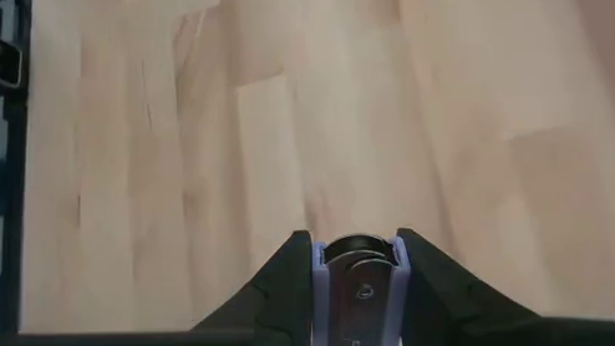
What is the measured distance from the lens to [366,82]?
0.293 metres

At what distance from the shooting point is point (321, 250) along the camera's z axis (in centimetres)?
9.5

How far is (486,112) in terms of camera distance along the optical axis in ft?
0.877

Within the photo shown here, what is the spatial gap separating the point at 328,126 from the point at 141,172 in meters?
0.153

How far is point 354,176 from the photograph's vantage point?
0.914 feet

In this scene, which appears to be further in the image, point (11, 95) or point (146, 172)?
point (11, 95)

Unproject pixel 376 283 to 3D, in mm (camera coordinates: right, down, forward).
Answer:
(15, 25, 90)

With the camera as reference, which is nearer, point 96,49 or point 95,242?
point 95,242

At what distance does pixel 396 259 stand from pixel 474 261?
182mm

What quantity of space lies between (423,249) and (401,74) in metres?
0.220

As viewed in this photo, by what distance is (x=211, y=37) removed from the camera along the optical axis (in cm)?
33.5

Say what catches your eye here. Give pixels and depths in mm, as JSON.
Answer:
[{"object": "small staple remover", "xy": [350, 295], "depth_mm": 91}]

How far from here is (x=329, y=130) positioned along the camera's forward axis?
29.1 centimetres

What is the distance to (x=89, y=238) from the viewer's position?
31.8 cm

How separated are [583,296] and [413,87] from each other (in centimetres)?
16.6

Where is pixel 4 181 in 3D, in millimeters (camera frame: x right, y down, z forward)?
(-269, 7, 357)

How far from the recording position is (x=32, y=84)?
1.217ft

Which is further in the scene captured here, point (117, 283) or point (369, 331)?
point (117, 283)
